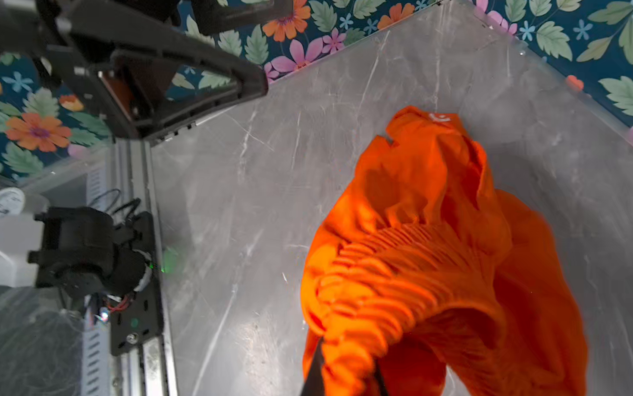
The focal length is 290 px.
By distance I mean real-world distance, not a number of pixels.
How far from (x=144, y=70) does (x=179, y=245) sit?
15.49 inches

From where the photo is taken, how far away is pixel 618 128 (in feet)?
1.317

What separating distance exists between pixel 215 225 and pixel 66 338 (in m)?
0.249

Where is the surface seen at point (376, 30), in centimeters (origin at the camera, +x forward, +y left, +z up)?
(67.3, -14.7, 38.0)

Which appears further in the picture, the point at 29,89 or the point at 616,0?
the point at 29,89

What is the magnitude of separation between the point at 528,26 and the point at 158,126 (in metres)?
0.641

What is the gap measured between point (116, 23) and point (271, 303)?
358 mm

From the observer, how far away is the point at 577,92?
1.449 feet

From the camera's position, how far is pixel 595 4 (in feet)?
1.251

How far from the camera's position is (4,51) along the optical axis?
6.71 inches

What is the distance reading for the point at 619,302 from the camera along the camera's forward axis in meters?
0.313

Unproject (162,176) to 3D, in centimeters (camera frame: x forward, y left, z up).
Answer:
(56.8, 28.4, 3.9)

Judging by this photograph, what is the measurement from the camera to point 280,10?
0.195 m

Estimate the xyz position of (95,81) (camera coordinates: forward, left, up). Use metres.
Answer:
(0.136, 0.098, 0.049)

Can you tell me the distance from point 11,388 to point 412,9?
96.0cm

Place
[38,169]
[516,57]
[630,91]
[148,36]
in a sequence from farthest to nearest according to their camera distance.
1. [38,169]
2. [516,57]
3. [630,91]
4. [148,36]

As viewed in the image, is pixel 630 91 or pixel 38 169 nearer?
pixel 630 91

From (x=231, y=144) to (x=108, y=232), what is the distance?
0.796ft

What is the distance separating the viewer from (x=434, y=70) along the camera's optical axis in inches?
20.49

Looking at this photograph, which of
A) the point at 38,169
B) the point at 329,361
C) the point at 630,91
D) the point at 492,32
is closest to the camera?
the point at 329,361

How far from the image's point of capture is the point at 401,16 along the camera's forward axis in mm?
670

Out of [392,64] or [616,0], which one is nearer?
[616,0]

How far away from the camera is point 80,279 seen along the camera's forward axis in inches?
14.49
